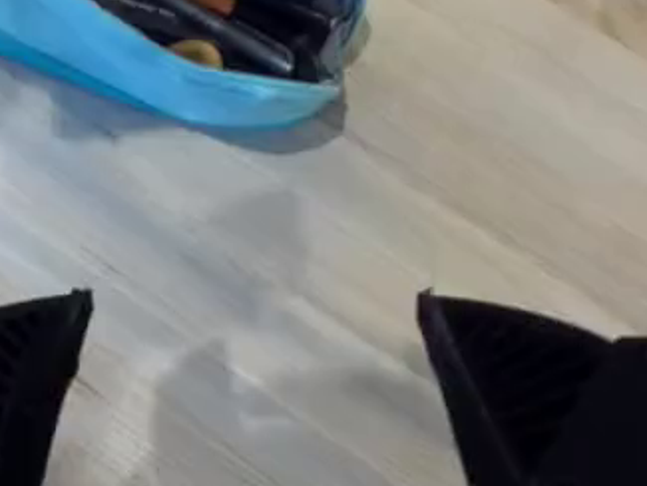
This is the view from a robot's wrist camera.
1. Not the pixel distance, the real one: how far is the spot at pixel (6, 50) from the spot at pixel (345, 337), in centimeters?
25.2 cm
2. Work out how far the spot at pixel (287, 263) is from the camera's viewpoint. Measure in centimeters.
41.6 cm
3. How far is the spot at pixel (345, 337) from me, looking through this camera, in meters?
0.414 m
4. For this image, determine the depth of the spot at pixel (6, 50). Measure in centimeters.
39.8 cm
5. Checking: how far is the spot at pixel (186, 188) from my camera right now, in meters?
0.416 m
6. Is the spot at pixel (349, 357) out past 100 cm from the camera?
no
